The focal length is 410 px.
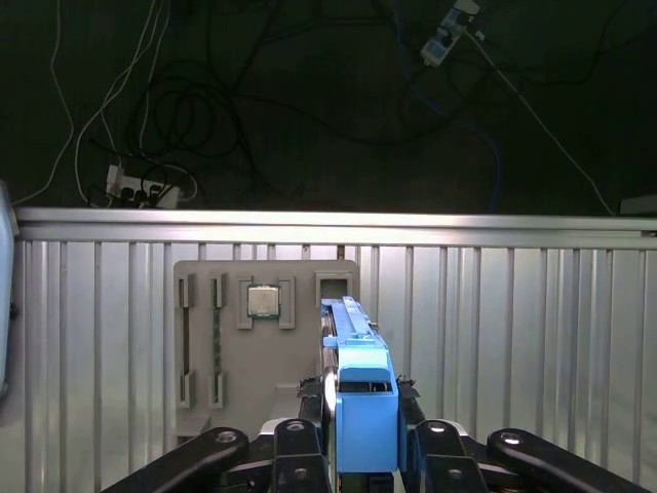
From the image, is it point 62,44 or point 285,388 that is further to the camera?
point 62,44

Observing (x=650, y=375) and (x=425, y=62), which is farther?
(x=425, y=62)

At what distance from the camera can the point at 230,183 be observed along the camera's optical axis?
4.207ft

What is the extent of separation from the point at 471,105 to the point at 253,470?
4.524 ft

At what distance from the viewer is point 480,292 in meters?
0.472

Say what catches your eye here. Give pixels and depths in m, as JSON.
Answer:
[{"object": "grey holder plate", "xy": [262, 359], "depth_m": 0.459}, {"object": "processor", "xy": [265, 300], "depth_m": 0.446}, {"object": "disk", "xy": [364, 406], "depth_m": 0.134}, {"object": "memory stick", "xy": [218, 340], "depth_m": 0.453}]

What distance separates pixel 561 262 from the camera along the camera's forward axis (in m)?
0.475

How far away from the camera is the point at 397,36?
127.1 centimetres

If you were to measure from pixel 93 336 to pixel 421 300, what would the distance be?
14.94 inches

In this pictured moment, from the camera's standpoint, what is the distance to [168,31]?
1.265m

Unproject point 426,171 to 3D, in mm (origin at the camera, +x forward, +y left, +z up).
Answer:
(1292, -312, 256)

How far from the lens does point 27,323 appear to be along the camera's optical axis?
0.461 meters

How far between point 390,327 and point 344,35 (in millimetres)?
1106

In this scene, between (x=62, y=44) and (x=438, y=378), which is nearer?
(x=438, y=378)

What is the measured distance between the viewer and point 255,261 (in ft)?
1.499

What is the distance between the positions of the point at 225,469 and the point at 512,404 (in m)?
0.465

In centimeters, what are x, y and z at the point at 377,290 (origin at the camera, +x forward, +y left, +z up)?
(46.9, -5.6, -4.5)

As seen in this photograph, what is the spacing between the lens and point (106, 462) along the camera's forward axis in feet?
1.528
